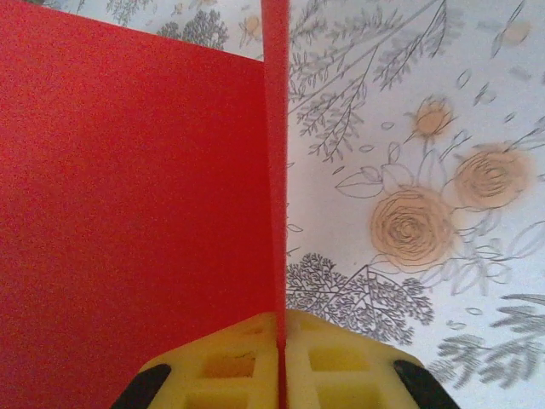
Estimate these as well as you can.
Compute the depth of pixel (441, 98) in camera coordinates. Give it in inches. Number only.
6.4
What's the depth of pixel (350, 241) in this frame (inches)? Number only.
7.2
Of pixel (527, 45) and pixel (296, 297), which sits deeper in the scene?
pixel (296, 297)
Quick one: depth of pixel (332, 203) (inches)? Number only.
7.4
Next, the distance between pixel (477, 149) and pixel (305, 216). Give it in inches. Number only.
3.7
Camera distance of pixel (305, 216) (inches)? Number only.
7.7
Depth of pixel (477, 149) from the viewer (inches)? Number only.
6.0
